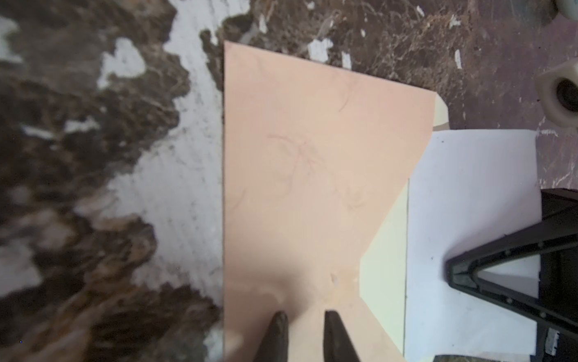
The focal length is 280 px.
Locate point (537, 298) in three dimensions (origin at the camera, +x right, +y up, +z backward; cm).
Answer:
(13.7, -6.0, -14.6)

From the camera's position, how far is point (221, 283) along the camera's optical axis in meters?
0.086

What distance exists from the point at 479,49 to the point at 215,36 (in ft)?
0.582

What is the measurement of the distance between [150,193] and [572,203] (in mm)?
212

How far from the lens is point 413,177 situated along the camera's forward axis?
0.139 meters

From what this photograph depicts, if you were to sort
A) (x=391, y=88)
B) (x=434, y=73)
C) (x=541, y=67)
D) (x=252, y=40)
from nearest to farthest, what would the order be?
(x=252, y=40)
(x=391, y=88)
(x=434, y=73)
(x=541, y=67)

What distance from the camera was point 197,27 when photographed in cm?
7.3

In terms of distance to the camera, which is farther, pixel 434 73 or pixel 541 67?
pixel 541 67

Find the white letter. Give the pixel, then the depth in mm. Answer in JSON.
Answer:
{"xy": [471, 197], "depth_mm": 154}

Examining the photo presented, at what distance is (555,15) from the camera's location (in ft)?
0.862

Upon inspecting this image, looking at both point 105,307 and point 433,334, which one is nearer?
point 105,307

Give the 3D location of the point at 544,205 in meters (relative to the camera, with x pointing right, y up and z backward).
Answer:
(0.153, -0.013, -0.156)

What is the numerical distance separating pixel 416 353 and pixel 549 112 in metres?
0.152

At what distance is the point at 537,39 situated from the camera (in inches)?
9.27

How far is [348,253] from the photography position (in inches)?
4.62

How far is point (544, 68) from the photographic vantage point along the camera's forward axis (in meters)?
0.256

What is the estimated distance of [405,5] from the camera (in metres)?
0.122

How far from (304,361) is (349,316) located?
0.086ft
